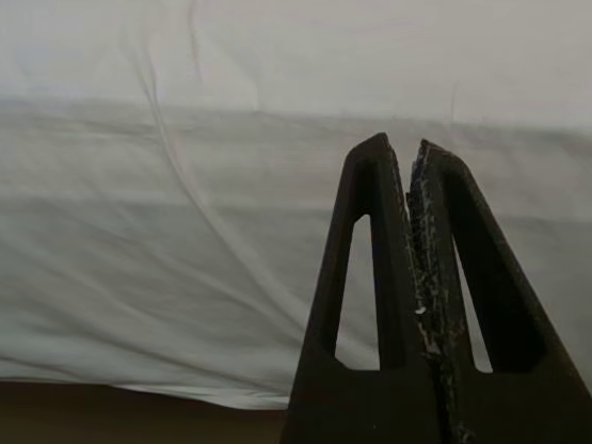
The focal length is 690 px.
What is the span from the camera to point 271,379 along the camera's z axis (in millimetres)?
503

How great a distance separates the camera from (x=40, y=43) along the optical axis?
446 millimetres

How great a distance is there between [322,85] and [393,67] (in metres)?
0.044

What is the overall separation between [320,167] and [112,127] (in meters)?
0.126

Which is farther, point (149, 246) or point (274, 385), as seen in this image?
point (274, 385)

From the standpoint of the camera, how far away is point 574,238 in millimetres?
387

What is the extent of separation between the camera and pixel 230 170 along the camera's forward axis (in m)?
0.408

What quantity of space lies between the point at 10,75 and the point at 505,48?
303 mm

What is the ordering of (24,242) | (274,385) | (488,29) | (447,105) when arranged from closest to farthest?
(447,105), (488,29), (24,242), (274,385)

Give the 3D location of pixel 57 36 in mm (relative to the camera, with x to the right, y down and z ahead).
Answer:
(-151, -118, 447)

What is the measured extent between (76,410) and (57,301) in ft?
0.864

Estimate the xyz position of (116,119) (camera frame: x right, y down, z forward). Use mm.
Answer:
(-105, -61, 416)

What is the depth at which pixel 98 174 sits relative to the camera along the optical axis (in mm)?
429

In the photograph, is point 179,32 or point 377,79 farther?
point 179,32

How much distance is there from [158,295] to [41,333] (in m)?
0.104

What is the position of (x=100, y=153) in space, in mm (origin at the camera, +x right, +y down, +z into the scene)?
(-116, -42, 424)

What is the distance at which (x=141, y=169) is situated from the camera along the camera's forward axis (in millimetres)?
421

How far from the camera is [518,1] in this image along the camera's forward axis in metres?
0.437

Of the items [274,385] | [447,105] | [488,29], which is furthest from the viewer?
[274,385]

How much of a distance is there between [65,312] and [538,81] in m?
0.346

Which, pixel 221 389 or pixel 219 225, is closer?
pixel 219 225

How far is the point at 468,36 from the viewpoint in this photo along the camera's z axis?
0.413m

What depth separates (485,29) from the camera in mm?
416
